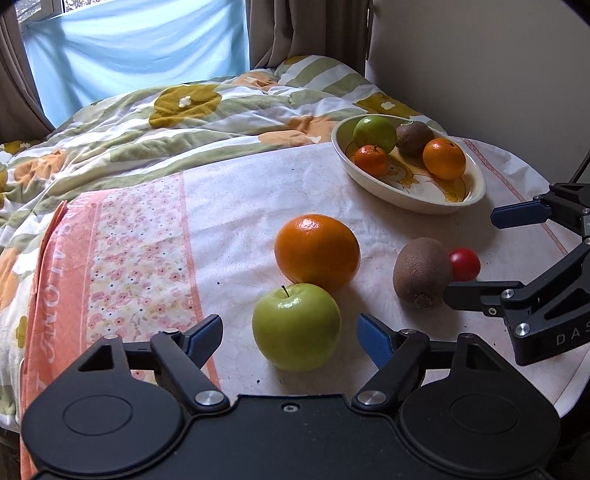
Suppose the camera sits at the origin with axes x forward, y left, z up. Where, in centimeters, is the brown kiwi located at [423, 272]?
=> (18.5, -9.6, -1.2)
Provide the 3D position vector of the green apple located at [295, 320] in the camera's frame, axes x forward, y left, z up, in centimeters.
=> (14.7, -0.3, -3.5)
